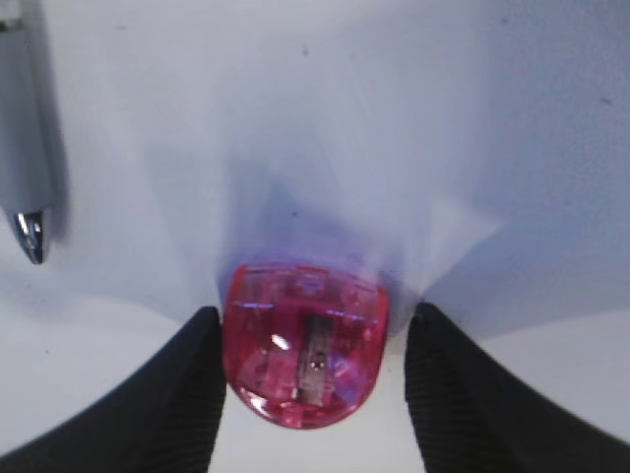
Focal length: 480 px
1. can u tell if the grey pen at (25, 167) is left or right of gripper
left
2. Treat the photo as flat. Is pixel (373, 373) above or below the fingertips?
below
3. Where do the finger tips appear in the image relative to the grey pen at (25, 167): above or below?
below
